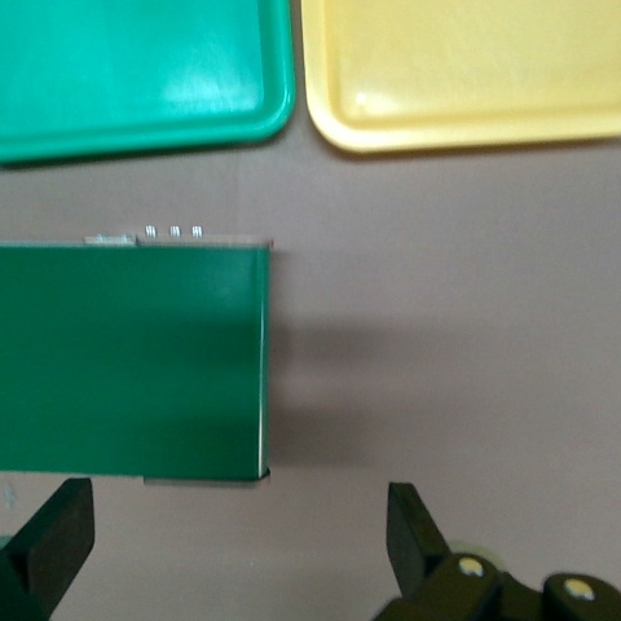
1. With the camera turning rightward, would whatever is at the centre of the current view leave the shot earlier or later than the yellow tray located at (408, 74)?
earlier
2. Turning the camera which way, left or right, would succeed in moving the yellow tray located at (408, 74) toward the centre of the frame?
right
